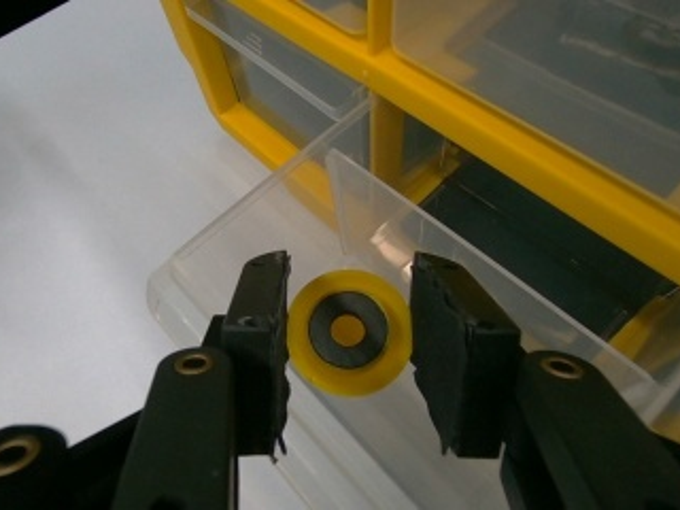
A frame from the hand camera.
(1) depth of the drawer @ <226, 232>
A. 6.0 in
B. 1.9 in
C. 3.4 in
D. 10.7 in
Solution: A.
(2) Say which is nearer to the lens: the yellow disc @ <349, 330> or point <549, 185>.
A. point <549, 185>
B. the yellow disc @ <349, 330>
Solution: B.
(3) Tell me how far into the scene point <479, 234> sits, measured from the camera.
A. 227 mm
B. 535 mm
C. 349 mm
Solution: A.
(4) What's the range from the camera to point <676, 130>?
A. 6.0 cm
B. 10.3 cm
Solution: B.
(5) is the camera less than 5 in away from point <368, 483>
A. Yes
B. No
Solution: B.
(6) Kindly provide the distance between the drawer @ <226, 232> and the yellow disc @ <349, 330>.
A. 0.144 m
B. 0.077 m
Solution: B.
